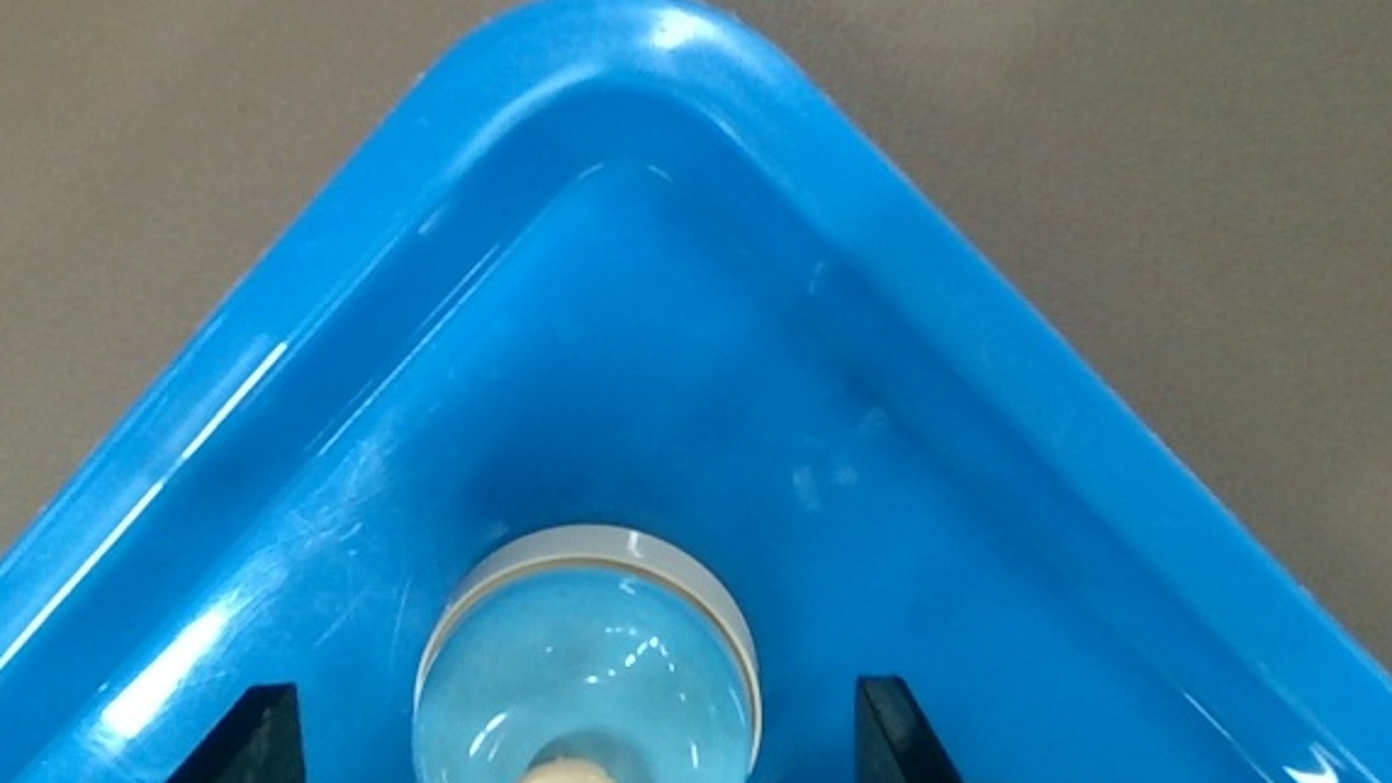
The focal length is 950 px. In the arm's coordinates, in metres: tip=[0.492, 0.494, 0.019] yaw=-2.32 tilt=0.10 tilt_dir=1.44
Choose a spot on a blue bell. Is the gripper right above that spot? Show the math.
Blue bell: at (590, 701)
Spot straight below the gripper: (579, 696)
Offset right in the picture ≈ 0.007 m
Offset up in the picture ≈ 0.017 m
Picture right, in the arm's axes = (cos(yaw), sin(yaw)) = (cos(-2.32), sin(-2.32)) = (-0.681, -0.732)
Picture up, in the arm's axes = (-sin(yaw), cos(yaw)) = (0.732, -0.681)
Move = offset right × picture right + offset up × picture up = 0.007 × (-0.681, -0.732) + 0.017 × (0.732, -0.681) = (0.008, -0.017) m
Target = tip + move = (0.492, 0.494) + (0.008, -0.017) = (0.500, 0.477) m
Length of the move = √(0.008² + (-0.017)²) = 0.019 m
Lined up (within 0.02 m)? 0.019 < 0.02, so yes
